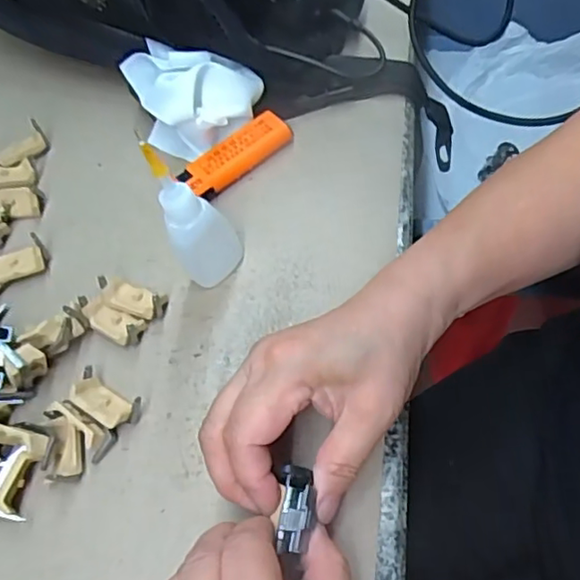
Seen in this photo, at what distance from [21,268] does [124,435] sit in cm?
12.2

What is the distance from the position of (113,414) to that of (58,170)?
180 mm

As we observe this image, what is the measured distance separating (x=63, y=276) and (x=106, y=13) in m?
0.17

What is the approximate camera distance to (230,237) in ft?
1.15

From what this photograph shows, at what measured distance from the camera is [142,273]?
379 mm

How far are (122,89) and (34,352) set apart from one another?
192mm

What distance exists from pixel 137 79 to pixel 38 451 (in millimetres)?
239

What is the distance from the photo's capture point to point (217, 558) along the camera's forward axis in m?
0.22

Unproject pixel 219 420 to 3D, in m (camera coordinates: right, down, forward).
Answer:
(-0.028, 0.057, 0.260)

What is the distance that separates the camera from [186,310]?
0.36 metres

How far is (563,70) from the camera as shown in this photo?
74.7cm

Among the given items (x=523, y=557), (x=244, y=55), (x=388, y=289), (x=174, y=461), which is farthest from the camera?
(x=244, y=55)

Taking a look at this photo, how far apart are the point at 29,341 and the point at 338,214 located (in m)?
0.18

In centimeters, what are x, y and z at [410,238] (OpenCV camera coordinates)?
(7.5, -3.1, 36.0)

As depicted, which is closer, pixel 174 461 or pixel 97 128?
pixel 174 461

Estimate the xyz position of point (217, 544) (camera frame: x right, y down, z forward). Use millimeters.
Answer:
(-27, 99, 228)

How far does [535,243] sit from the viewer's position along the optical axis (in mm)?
300

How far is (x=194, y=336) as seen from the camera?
0.34 m

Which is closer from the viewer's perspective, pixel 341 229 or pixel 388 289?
pixel 388 289

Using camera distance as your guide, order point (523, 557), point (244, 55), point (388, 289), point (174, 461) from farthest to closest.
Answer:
point (244, 55) → point (523, 557) → point (174, 461) → point (388, 289)

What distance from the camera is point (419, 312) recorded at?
274mm

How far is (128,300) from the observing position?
358 mm
